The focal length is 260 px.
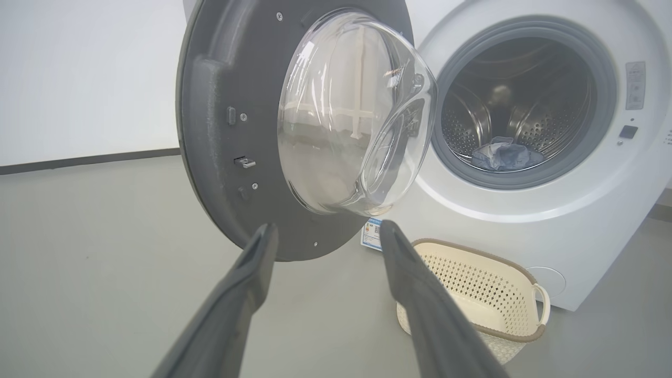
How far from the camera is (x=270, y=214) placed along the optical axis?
0.300 meters

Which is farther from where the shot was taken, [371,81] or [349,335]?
[349,335]

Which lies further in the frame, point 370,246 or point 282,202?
point 370,246

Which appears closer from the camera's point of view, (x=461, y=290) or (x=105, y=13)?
(x=461, y=290)

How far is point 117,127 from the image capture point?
126.6 cm

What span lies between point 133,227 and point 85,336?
0.419m

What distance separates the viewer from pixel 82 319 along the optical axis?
22.20 inches

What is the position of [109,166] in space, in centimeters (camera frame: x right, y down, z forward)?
(-121.0, -10.2, 132.5)

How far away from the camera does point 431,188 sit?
61.7 centimetres

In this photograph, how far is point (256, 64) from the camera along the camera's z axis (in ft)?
0.761

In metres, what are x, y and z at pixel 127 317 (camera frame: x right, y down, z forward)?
(-0.486, 0.308, 0.577)

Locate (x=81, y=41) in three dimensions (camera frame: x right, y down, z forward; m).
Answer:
(-1.137, -0.642, 1.070)

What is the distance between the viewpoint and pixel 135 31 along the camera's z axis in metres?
1.113

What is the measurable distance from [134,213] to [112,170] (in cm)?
54.7

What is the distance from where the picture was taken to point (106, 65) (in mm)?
1140

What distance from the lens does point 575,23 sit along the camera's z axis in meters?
0.390

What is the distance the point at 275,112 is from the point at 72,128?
62.25 inches

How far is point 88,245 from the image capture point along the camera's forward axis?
783 mm

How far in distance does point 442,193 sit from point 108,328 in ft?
2.708

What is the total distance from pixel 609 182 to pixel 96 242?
52.77 inches

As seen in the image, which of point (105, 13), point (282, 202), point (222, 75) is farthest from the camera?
point (105, 13)

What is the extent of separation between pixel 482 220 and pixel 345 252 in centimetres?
38.5

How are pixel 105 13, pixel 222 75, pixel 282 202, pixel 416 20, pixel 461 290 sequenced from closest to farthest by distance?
1. pixel 222 75
2. pixel 282 202
3. pixel 416 20
4. pixel 461 290
5. pixel 105 13
